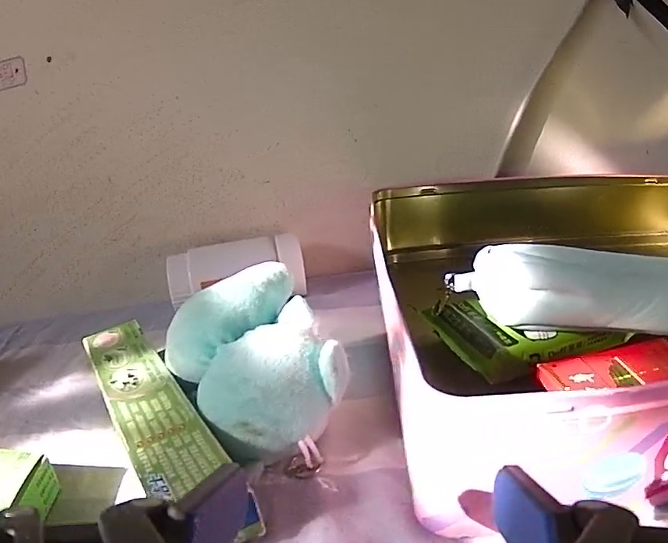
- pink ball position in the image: not found
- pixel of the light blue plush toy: x=257, y=376
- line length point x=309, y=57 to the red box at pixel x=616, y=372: 12 inches
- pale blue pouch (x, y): x=640, y=294
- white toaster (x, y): not in this picture
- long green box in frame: yes
